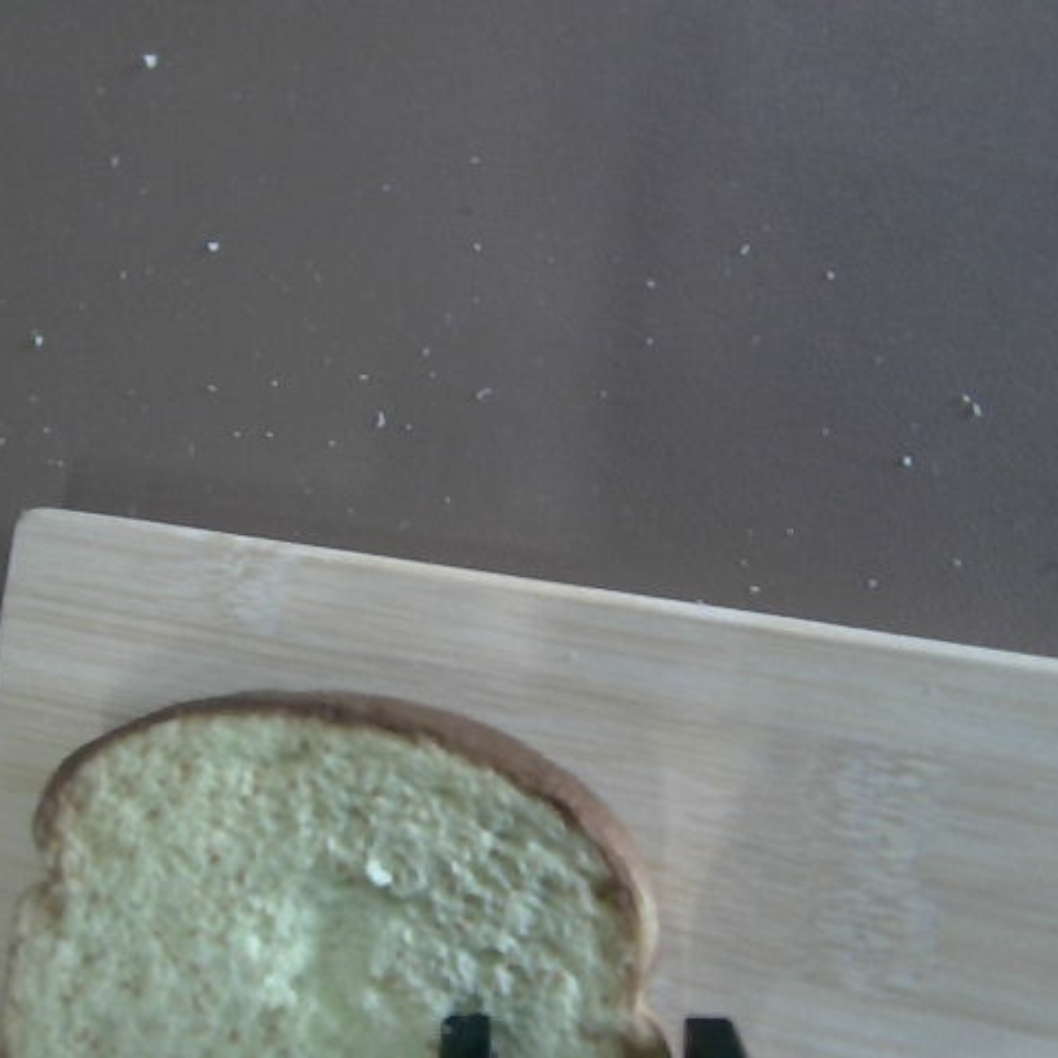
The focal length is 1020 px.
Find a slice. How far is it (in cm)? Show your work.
Location: (307, 904)
Opposite edges: (42, 875), (640, 875)
Apparent size = 640 − 42 = 598 px
Real size ≈ 9.9 cm
Depth = focal length × real size ÷ apparent size = 1020 × 9.9 ÷ 598 = 16.9 cm
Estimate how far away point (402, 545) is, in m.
0.196
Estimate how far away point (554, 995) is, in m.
0.154
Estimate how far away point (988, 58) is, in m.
0.175
